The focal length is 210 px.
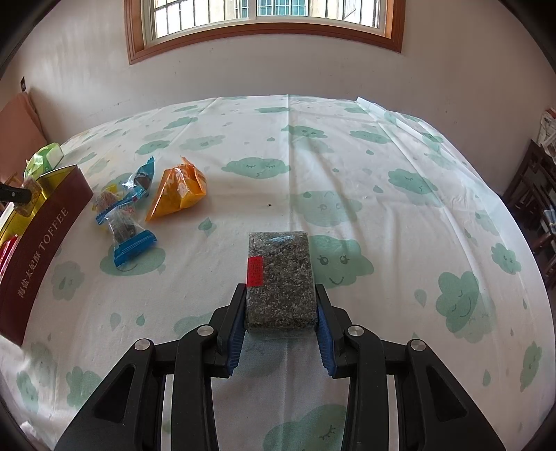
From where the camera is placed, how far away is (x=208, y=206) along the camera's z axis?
18.2 centimetres

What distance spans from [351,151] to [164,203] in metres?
0.227

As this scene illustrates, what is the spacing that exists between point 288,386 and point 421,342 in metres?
0.071

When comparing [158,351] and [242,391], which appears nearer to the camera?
[158,351]

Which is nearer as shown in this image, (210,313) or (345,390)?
(345,390)

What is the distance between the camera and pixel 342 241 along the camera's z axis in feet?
0.518

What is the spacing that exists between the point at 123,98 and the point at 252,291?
1.601 m

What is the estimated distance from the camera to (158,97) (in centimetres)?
94.4

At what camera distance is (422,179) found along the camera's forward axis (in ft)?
0.724

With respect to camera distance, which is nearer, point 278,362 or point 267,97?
point 278,362

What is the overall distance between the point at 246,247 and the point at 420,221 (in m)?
0.163

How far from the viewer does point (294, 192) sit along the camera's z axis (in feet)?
0.635

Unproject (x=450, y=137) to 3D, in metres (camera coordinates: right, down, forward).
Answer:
(1.109, -0.630, 0.936)

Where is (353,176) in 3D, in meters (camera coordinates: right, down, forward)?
(0.080, -0.063, 0.214)

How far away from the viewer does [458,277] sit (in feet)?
0.433

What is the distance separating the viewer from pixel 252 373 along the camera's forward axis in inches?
3.87

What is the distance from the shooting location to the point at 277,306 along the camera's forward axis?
99mm
